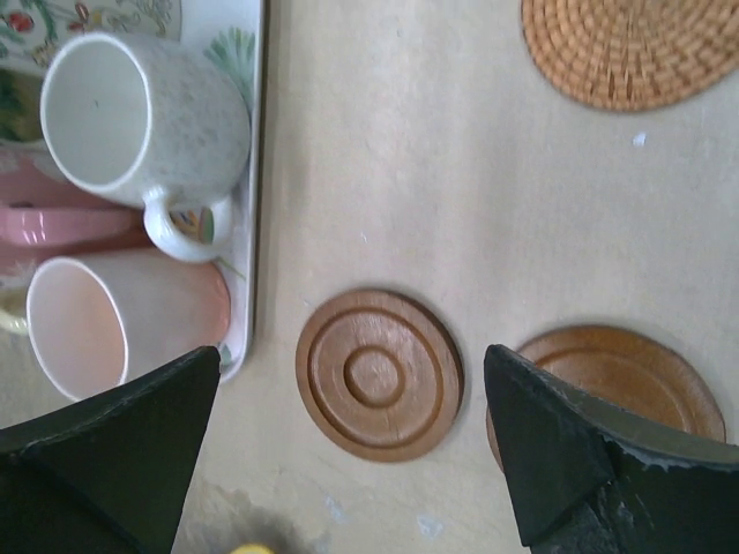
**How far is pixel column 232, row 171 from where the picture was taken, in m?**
Maybe 0.267 meters.

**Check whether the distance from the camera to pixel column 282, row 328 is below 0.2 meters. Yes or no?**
No

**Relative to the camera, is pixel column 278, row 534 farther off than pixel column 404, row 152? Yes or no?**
Yes

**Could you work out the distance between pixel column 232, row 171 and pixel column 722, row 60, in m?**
Roughly 0.247 meters in a straight line.

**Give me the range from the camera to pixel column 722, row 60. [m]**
Maybe 0.191 meters.

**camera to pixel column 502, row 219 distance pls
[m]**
Pixel column 502, row 219 sits about 0.241 meters away.

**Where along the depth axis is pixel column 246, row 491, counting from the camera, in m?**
It's 0.345 meters away.

